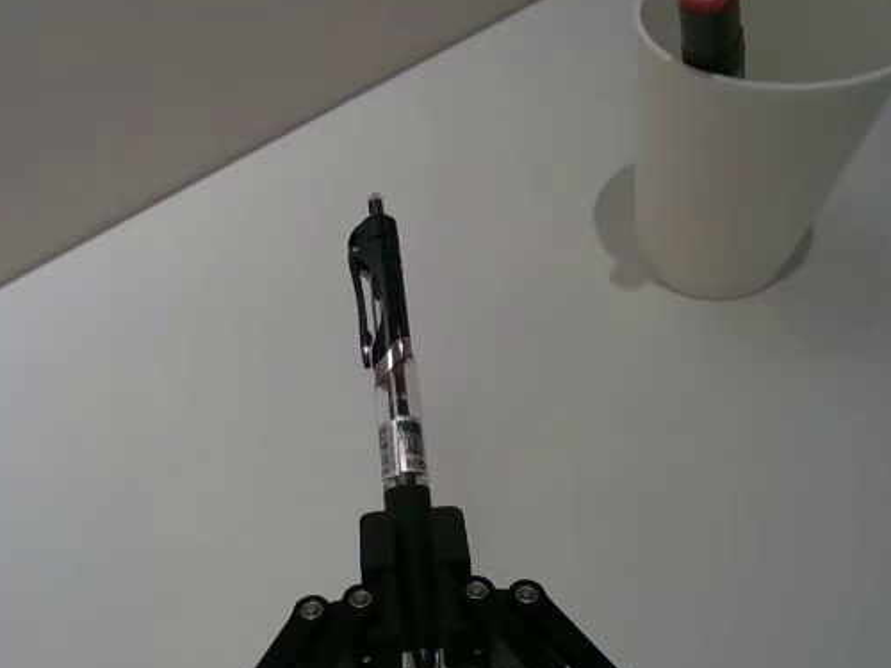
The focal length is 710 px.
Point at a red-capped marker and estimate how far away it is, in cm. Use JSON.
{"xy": [710, 16], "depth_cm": 18.8}
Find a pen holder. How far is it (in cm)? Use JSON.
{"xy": [756, 145], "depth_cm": 21.8}
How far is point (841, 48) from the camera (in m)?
0.249
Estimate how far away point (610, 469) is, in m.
0.251
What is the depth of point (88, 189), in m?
0.360
